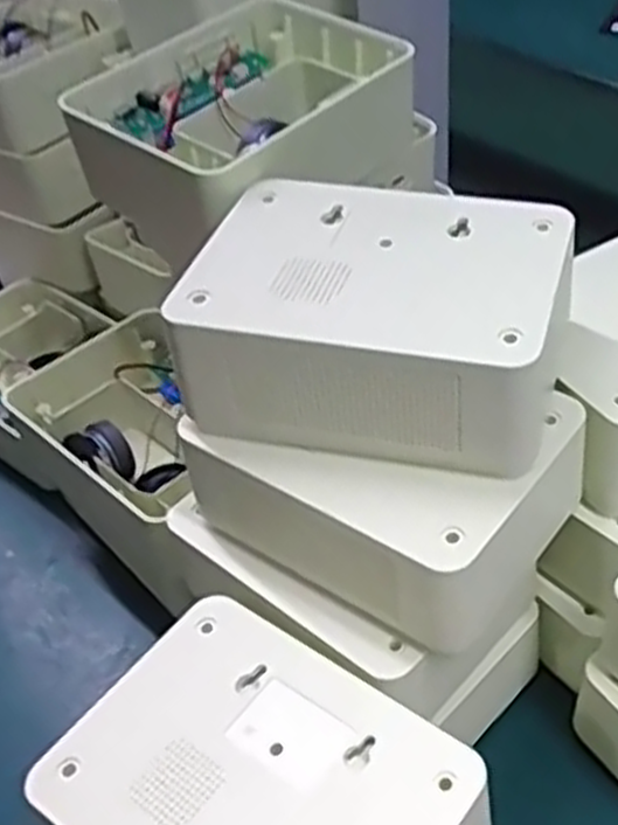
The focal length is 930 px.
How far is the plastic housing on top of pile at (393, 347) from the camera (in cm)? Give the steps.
Opposite edges: (162, 318), (569, 318)
True size ~ 15.9 cm
Size in pixels = 569 - 162 = 407 px
Distance from the camera = focal length * true size / size in pixels = 930 * 15.9 / 407 = 36.3 cm
